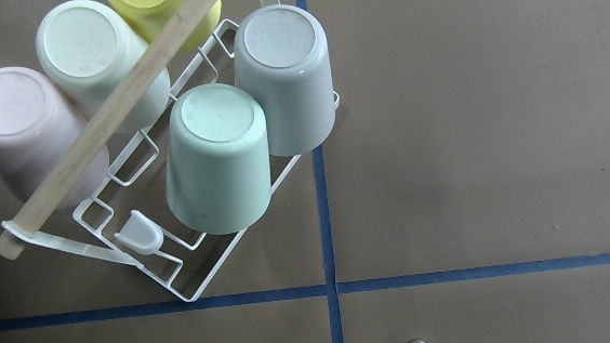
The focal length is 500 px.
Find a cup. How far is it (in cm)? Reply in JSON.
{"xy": [217, 162], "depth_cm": 29.9}
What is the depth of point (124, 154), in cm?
44.6
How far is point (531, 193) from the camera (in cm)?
45.3
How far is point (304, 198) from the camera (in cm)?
45.1
